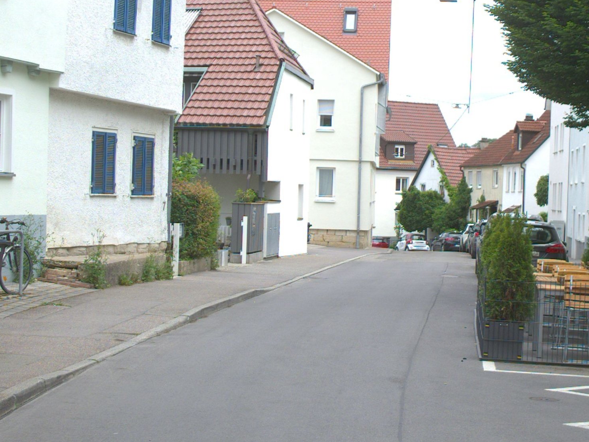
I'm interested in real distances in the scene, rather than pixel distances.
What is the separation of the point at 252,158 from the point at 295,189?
8.47 ft

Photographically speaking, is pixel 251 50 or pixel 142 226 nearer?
pixel 142 226

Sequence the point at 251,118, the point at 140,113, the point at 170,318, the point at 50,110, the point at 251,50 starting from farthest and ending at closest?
the point at 251,50 → the point at 251,118 → the point at 140,113 → the point at 50,110 → the point at 170,318

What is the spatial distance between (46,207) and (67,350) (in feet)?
25.8

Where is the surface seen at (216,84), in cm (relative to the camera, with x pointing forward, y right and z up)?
(4073, -232, 404)

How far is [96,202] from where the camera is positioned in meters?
23.0

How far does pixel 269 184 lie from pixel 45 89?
20.2 m

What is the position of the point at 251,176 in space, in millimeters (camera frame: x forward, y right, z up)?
(41265, -1298, 1345)

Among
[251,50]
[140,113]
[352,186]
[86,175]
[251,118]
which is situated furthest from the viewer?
[352,186]

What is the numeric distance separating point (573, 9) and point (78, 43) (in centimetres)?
783

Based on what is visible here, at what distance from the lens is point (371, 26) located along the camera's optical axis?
214 ft

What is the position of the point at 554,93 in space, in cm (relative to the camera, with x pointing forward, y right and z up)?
(2417, 459, 222)

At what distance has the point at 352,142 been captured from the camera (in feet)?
193

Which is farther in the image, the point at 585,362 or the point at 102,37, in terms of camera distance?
the point at 102,37

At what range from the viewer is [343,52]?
5879 cm

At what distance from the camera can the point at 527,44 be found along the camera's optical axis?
77.6 feet

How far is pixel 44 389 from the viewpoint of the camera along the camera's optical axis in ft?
34.2

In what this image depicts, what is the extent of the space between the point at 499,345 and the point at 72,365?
4.41m

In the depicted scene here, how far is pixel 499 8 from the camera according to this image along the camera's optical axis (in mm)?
23375

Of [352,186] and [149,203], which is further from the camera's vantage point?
[352,186]

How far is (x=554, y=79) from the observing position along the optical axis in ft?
73.9

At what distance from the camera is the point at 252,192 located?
3745cm

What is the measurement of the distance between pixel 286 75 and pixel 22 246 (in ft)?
74.7
